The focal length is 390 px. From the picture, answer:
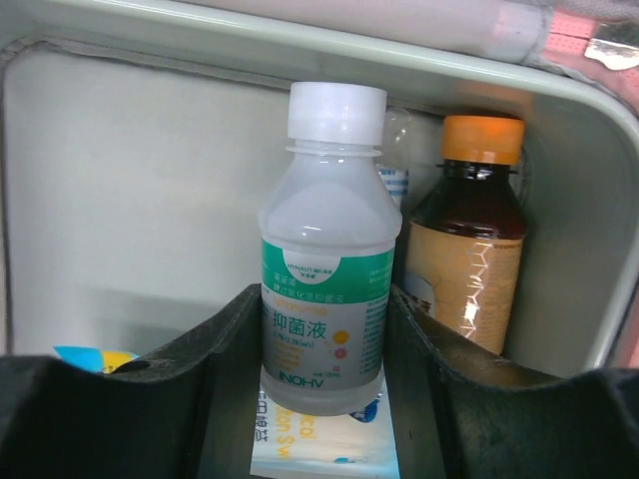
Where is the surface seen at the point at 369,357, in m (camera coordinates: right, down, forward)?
(0.013, 0.035, 0.121)

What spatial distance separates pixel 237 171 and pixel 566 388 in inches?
6.15

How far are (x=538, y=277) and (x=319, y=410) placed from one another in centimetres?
9.5

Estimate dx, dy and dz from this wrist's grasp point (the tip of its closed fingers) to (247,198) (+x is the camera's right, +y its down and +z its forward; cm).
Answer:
(-3.5, -3.9, 2.7)

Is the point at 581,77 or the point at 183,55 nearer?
the point at 581,77

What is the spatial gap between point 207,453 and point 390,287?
0.080 meters

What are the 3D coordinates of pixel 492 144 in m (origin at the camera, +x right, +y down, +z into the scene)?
(0.059, -0.036, 0.139)

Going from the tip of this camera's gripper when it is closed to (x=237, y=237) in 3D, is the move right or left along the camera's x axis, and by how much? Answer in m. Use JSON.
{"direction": "left", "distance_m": 0.040}

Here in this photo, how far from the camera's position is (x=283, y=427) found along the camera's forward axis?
0.187 m

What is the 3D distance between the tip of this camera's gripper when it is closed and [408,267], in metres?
0.036

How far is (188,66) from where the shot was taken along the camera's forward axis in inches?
6.25

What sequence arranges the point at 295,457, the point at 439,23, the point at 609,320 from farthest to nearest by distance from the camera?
the point at 295,457, the point at 609,320, the point at 439,23

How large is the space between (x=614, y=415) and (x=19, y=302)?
0.759 feet

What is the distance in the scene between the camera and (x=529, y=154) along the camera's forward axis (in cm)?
15.7

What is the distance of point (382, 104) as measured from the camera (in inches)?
4.39

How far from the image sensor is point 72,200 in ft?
0.588

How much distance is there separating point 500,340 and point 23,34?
215 millimetres

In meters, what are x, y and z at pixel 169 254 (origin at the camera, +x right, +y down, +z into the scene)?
(-0.075, 0.004, 0.185)

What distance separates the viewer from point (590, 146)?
0.117 meters

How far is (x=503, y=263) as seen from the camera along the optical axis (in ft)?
0.460

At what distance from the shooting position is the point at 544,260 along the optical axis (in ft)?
0.477

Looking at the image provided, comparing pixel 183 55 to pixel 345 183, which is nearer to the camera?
pixel 345 183

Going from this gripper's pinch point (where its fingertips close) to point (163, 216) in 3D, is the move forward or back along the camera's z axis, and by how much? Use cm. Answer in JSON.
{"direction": "forward", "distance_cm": 3.1}

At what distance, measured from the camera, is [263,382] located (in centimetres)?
12.8

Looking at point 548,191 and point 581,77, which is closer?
point 581,77

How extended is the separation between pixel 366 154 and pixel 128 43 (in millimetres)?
98

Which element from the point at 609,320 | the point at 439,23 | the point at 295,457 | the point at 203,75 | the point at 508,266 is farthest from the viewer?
the point at 295,457
